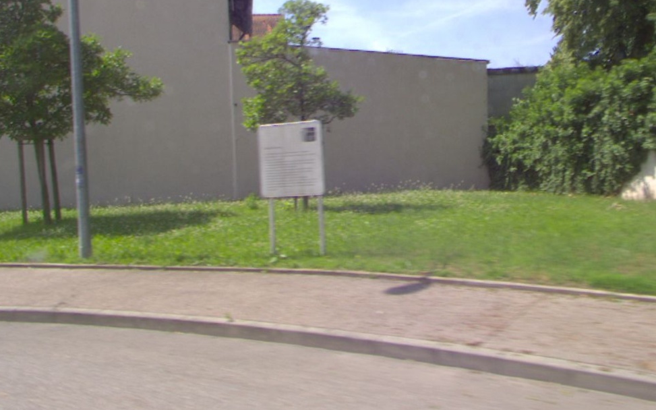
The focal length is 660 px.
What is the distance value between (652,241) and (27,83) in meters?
9.95

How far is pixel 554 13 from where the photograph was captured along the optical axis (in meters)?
20.7

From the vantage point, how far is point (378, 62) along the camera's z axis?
63.7 ft

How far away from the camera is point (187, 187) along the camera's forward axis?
18.7m

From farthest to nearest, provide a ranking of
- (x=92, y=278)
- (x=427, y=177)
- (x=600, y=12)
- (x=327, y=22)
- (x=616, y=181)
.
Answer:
1. (x=600, y=12)
2. (x=427, y=177)
3. (x=616, y=181)
4. (x=327, y=22)
5. (x=92, y=278)

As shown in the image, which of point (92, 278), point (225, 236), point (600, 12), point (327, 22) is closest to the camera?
point (92, 278)

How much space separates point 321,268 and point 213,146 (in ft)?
37.4

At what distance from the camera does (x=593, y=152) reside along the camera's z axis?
50.6ft

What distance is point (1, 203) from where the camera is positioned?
18.1 meters

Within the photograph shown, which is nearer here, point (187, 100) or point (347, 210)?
point (347, 210)

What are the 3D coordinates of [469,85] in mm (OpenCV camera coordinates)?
(4439, -3593, 20306)

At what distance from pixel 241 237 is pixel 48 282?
2.75 meters

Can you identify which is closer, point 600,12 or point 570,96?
point 570,96

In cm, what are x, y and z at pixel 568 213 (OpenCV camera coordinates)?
(395, 13, 1067)

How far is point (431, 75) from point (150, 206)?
9.40 m

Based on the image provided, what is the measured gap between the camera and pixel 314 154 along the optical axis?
843cm

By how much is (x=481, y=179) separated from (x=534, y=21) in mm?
8167

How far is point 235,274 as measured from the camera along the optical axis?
26.6 ft

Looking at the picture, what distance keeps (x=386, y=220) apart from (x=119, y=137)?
10538 millimetres

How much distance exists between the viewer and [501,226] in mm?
9386

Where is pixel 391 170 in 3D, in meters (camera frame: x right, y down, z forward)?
(1.91, -1.01, 19.78)

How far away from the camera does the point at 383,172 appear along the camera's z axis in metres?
19.7

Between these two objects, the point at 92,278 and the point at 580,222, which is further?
the point at 580,222
